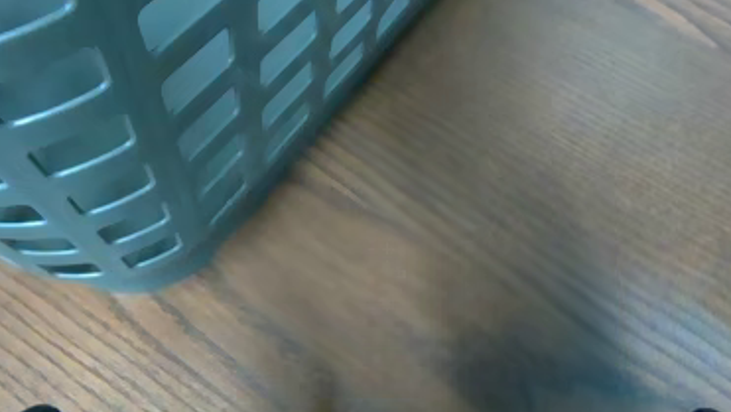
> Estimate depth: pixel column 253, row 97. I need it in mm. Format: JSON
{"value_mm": 184}
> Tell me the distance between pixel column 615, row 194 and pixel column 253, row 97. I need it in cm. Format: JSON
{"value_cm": 17.1}
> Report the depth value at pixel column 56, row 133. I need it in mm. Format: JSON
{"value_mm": 129}
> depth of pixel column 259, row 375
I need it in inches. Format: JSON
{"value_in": 9.2}
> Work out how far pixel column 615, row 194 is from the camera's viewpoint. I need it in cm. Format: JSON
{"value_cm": 27.7}
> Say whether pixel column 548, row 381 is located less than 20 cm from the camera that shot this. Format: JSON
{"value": false}
